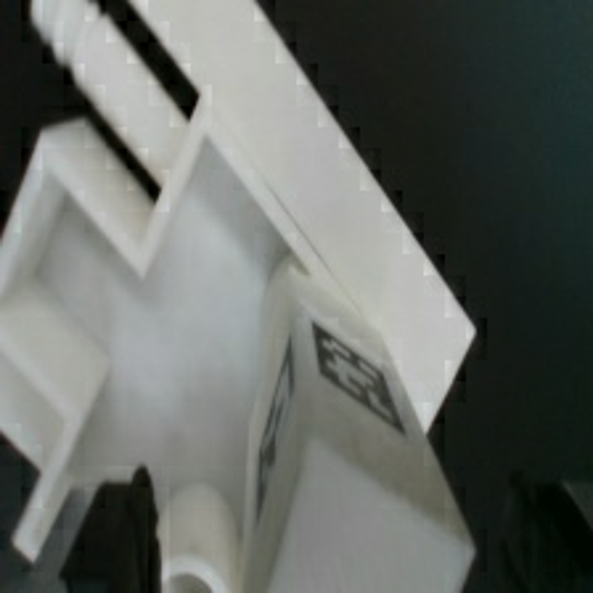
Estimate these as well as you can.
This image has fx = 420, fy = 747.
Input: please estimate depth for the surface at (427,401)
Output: Depth: 0.137m.
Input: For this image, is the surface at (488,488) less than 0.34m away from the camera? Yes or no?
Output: yes
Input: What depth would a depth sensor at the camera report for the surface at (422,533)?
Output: Approximately 0.067m.
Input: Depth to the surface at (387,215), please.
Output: Estimated at 0.126m.
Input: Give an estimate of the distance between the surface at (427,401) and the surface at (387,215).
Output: About 0.038m.
